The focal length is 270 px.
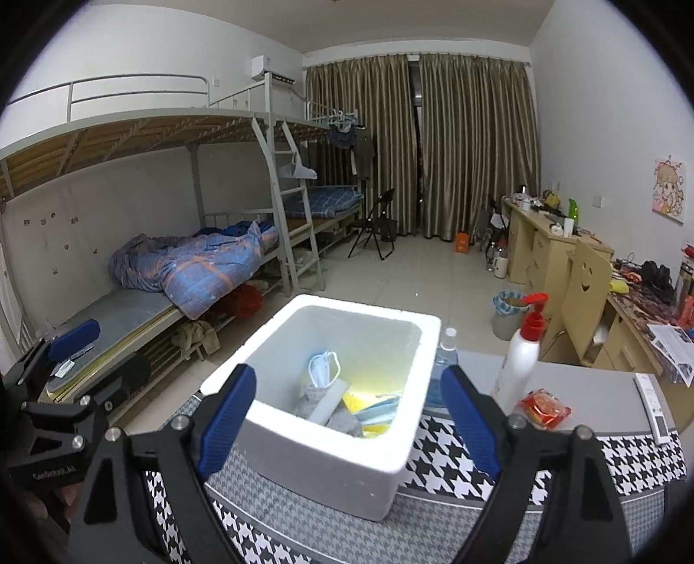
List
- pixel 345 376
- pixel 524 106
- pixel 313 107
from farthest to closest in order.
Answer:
pixel 313 107
pixel 524 106
pixel 345 376

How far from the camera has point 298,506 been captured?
0.226 meters

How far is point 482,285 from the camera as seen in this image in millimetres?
2263

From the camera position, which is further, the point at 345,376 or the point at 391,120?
the point at 391,120

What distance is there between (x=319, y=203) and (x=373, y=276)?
131.8 cm

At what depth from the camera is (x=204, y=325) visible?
155.7 cm

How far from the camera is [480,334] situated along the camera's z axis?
1652 mm

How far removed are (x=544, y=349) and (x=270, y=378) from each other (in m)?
1.542

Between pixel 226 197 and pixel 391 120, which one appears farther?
pixel 391 120

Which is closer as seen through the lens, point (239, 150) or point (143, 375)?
point (143, 375)

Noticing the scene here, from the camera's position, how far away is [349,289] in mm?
2318

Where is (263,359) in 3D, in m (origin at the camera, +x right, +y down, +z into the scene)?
(-0.082, 0.063, 0.248)

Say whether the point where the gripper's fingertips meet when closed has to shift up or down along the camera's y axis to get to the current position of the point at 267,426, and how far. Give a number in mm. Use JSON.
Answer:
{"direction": "down", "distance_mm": 53}

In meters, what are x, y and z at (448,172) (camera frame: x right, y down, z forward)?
(1.320, -1.620, 3.052)

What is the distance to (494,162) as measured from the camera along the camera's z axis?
2785 mm

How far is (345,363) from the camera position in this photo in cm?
32.4

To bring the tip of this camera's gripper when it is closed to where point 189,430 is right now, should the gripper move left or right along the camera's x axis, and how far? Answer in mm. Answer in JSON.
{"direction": "left", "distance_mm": 53}

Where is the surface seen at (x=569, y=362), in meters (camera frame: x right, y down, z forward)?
(1.207, 0.365, 1.036)

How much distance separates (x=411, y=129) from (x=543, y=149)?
1798 millimetres

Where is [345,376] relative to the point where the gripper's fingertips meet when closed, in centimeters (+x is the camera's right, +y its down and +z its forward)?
(-0.5, 6.8, 20.6)

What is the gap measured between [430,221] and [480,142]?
1.348 meters

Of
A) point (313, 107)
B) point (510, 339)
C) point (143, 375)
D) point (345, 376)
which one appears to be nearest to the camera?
point (143, 375)

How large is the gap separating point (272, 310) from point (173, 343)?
827 millimetres

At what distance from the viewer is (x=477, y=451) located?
0.074m

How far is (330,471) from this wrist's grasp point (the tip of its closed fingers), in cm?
9.3

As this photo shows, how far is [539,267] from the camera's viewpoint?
1.469 metres

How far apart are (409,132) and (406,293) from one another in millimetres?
2342
